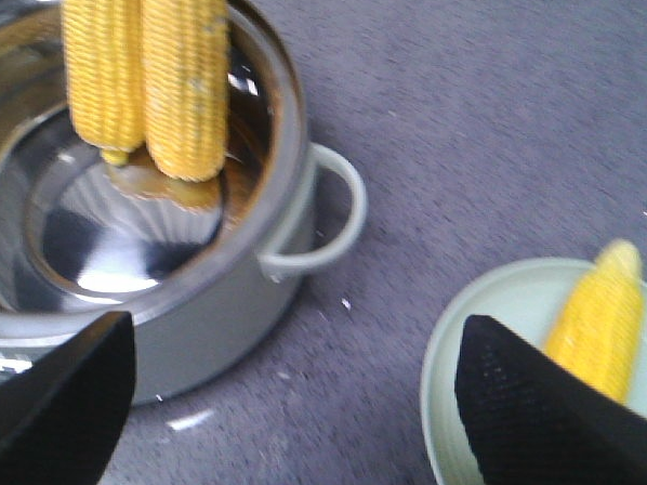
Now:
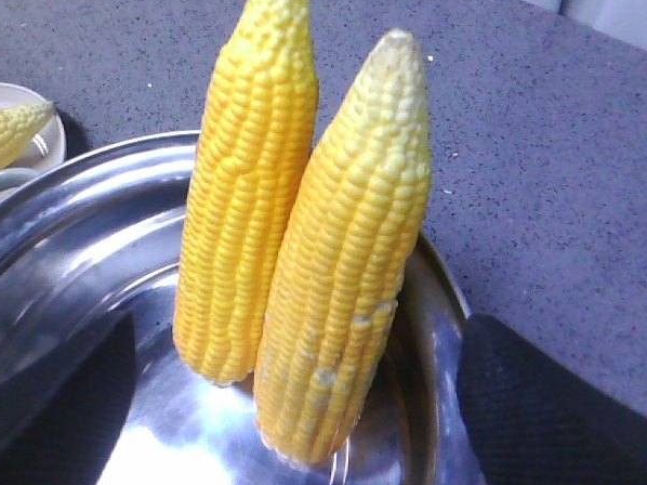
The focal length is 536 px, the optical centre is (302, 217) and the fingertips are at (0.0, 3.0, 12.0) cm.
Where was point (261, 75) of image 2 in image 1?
out of view
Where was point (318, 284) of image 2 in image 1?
[173, 4]
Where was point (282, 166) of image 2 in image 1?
out of view
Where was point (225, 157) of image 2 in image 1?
out of view
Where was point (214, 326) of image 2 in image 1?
[107, 90]
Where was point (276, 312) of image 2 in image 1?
[151, 50]
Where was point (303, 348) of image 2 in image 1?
[176, 62]
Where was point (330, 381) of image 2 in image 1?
[199, 88]
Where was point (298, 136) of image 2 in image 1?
out of view
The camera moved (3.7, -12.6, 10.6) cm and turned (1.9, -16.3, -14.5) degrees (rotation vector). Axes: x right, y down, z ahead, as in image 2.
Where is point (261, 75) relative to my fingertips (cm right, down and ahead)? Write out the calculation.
Same point in image 1: out of view, so can't triangulate
Estimated depth ≈ 18.5 cm
Right of the camera = (x - centre x) · depth / focal length = (261 - 302) · 18.5 / 536 = -1.4 cm
Down from the camera = (y - centre y) · depth / focal length = (75 - 217) · 18.5 / 536 = -4.9 cm
Offset = (right, down, depth) - fingertips = (-1.4, -4.9, 18.5) - (0.0, 3.0, 12.0) = (-1.4, -7.9, 6.5) cm
Is that point where the fingertips would close? no
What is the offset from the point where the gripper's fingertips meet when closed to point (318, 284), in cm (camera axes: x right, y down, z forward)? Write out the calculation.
Same point in image 1: (173, 4)
Lens distortion: small
Without the rotation = (173, 4) rotated by (-1.9, 16.3, 14.5) degrees = (380, 21)
Disparity in y = 21 - 284 = -263 px
Pixels from centre = 21 - 217 = -196 px
Depth = (focal length · move down - pixels from centre · move ahead) / disparity = (536 · (-12.6) - (-196) · 10.6) / (-263) = (-6753.6 - (-2077.6)) / (-263) = -4676 / (-263) = 17.8 cm
Right of the camera = (x - centre x) · depth / focal length = (318 - 302) · 17.8 / 536 = 0.5 cm
Down from the camera = (y - centre y) · depth / focal length = (284 - 217) · 17.8 / 536 = 2.2 cm
Offset = (right, down, depth) - fingertips = (0.5, 2.2, 17.8) - (0.0, 3.0, 12.0) = (0.5, -0.8, 5.8) cm
Is that point where the fingertips would close? no
